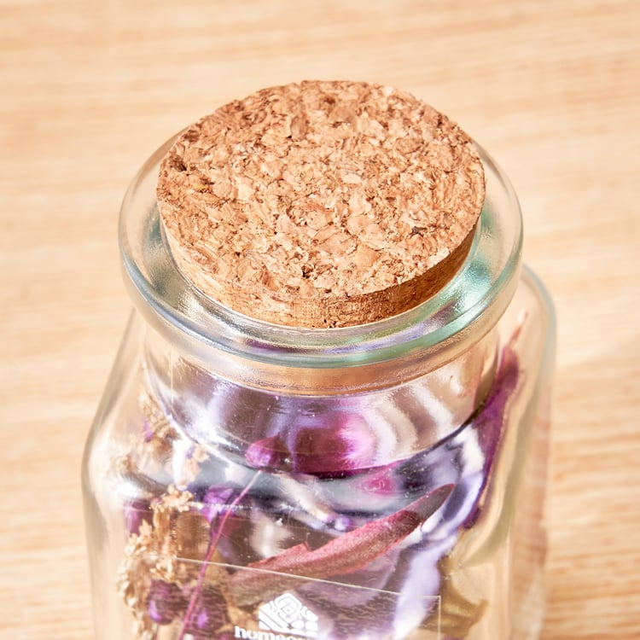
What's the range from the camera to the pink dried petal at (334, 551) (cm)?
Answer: 26.5
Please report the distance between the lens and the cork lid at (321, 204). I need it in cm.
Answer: 25.6
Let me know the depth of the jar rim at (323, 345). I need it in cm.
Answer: 24.6
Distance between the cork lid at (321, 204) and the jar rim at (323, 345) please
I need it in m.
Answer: 0.023
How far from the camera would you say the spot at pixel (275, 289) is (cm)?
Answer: 24.4
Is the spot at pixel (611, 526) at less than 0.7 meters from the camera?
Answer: Yep.
